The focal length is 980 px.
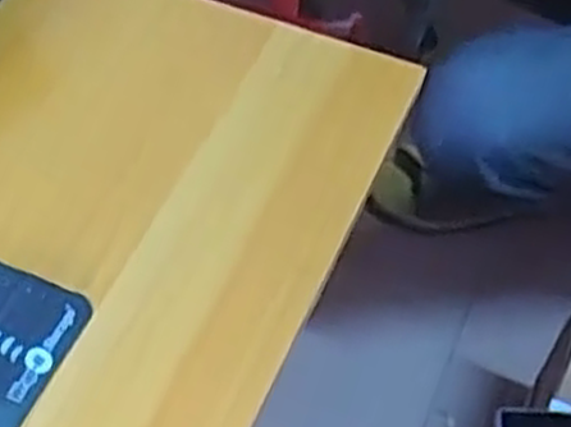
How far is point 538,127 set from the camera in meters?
0.745

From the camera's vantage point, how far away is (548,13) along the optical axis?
1.270m

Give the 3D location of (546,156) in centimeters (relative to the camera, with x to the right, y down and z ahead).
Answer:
(18.8, -4.0, 75.3)

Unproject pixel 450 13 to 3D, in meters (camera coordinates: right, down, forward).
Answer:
(0.210, -0.259, 1.342)

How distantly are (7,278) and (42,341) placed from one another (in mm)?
44

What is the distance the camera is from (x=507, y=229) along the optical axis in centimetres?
110.1

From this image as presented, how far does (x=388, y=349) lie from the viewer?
3.379 feet

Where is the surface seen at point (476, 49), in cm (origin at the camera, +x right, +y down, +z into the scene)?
(14.4, -12.4, 78.8)

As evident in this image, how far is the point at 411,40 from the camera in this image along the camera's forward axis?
4.525 ft

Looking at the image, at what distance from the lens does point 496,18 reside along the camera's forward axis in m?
1.337

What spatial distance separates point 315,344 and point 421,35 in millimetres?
544

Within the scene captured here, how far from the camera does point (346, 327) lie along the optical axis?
1.037 metres

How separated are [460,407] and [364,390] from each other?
0.321 ft

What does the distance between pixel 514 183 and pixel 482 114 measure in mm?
61

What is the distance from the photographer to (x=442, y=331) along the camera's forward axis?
1064 millimetres

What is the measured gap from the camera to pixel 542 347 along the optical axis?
1.058 meters
